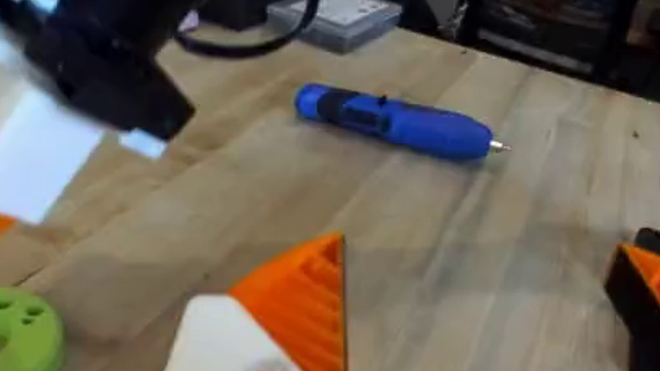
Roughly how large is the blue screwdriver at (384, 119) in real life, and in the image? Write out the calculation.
True size ≈ 23.0 cm
Edges: (296, 97), (507, 150)
Size in the image = √((507 - 296)² + (150 - 97)²) = 218 px
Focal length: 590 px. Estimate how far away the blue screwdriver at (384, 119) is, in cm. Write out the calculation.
Distance from the camera = focal length · true size / size in the image = 590 · 23.0 / 218 = 62.2 cm
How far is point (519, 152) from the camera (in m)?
0.644
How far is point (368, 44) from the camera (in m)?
0.862
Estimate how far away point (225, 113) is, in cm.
62.7
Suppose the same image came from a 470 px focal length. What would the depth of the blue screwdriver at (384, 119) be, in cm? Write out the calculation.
Distance from the camera = focal length · true size / size in the image = 470 · 23.0 / 218 = 49.6 cm
